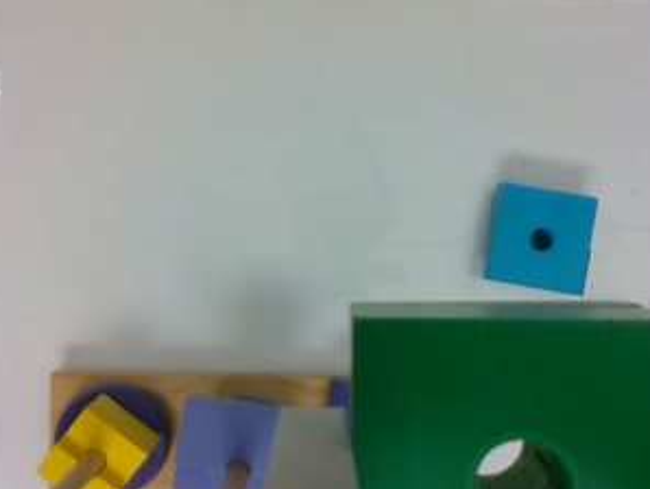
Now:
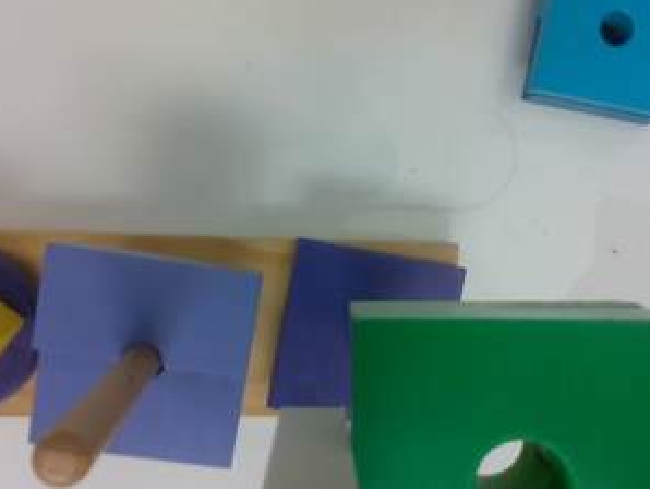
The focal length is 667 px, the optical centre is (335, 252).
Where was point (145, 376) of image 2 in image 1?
[244, 485]
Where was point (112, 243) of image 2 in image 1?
[211, 380]
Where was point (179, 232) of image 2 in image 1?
[253, 370]
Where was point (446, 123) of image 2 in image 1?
[431, 294]
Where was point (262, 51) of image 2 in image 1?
[309, 250]
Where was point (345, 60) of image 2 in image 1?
[363, 254]
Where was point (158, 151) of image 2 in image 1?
[240, 316]
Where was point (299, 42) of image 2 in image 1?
[333, 243]
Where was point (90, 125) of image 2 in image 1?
[197, 300]
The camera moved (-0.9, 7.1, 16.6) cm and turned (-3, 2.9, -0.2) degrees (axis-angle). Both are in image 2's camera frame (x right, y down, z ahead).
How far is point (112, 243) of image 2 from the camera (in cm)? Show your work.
Match in image 1: (211, 380)
Lens distortion: small
With the camera's turn undone = (211, 380) rotated by (3, -2.9, 0.2) degrees = (177, 345)
Parallax in y = 345 − 243 = 102 px
Pixels from centre = 345 − 252 = 93 px
Depth = (focal length × move down − pixels from centre × move ahead) ÷ parallax = (667 × 7.1 − 93 × 16.6) ÷ 102 = (4735.7 − 1543.8) ÷ 102 = 3191.9 ÷ 102 = 31.3 cm
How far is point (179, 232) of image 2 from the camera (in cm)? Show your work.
Match in image 1: (253, 370)
Lens distortion: small
With the camera's turn undone = (253, 370) rotated by (3, -2.9, 0.2) degrees = (219, 335)
Parallax in y = 335 − 232 = 103 px
Pixels from centre = 335 − 252 = 83 px
Depth = (focal length × move down − pixels from centre × move ahead) ÷ parallax = (667 × 7.1 − 83 × 16.6) ÷ 103 = (4735.7 − 1377.8) ÷ 103 = 3357.9 ÷ 103 = 32.6 cm
